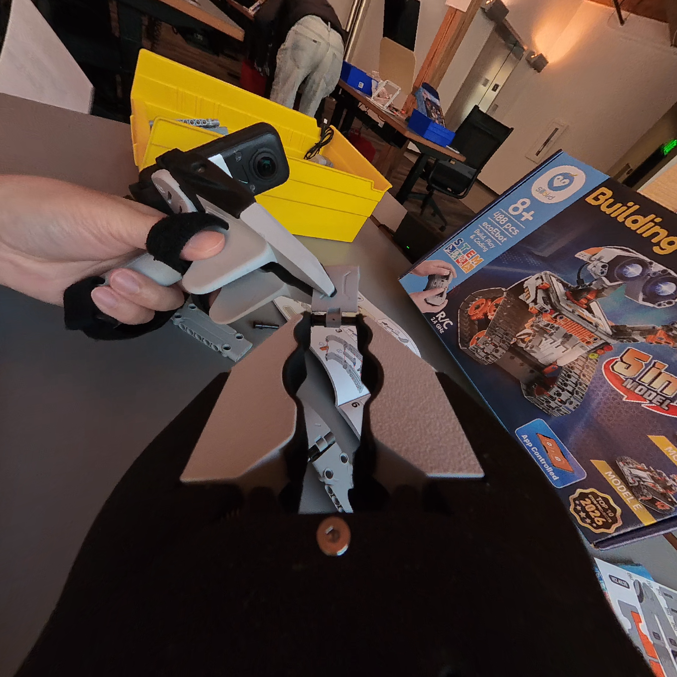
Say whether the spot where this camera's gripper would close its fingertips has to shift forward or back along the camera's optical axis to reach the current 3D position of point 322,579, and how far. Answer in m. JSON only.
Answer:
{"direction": "back", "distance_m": 0.108}

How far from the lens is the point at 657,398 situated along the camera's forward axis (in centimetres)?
22.2

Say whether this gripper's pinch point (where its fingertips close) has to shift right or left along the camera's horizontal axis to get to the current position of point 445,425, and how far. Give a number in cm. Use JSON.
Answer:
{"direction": "right", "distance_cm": 3.0}

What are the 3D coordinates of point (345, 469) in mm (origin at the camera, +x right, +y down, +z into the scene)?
(4, 88, 192)

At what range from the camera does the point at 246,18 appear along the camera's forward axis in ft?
11.13

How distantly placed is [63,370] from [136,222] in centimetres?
11.3

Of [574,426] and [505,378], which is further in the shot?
[505,378]

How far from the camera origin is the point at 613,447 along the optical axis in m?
0.23

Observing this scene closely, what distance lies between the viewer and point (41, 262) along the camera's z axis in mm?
154

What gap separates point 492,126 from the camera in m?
2.40

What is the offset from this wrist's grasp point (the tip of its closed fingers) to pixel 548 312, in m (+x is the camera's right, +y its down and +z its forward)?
(0.207, -0.012, 0.124)

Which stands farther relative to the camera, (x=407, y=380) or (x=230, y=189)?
(x=230, y=189)

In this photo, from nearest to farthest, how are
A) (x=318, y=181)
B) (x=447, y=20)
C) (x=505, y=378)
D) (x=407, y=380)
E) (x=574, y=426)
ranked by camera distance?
(x=407, y=380), (x=574, y=426), (x=505, y=378), (x=318, y=181), (x=447, y=20)

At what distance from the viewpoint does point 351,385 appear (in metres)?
0.25

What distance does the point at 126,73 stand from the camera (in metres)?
1.11

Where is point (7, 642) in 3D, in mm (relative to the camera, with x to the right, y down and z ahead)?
(-130, 120, 112)

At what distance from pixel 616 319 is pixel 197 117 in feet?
1.84

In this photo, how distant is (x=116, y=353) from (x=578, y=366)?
1.229 feet

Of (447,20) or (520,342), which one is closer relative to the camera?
(520,342)

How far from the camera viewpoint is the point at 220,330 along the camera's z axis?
241 millimetres

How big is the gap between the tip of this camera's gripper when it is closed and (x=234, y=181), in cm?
9.1

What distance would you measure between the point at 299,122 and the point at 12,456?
0.54 meters

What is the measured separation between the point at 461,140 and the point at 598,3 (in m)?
5.79

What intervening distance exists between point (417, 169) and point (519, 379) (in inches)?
94.50

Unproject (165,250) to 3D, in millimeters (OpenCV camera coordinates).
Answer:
(-88, -45, 144)

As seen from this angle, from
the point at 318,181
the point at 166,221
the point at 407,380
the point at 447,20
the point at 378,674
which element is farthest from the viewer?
the point at 447,20

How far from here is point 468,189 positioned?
288.6 centimetres
